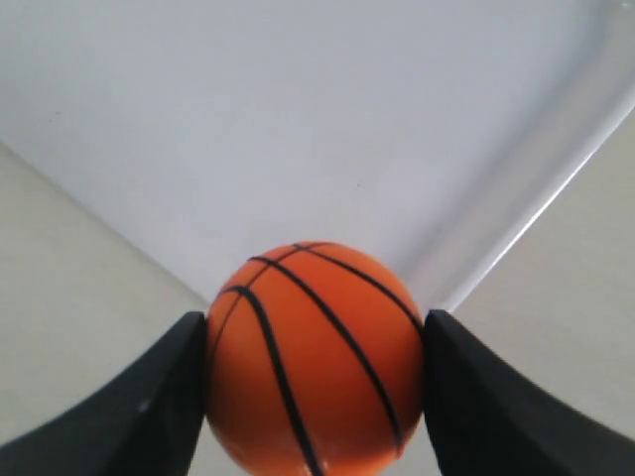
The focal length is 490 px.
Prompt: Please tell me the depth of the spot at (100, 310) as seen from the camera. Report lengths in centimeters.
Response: Approximately 20.8 cm.

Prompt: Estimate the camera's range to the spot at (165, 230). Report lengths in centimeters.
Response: Looks like 20.1 cm.

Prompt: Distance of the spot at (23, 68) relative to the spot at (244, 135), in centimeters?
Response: I get 9.6 cm.

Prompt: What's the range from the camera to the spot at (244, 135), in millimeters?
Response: 194 mm, roughly.

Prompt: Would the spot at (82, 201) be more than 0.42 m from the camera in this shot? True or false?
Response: False.

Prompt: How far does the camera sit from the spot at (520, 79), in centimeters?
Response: About 18.1 cm.

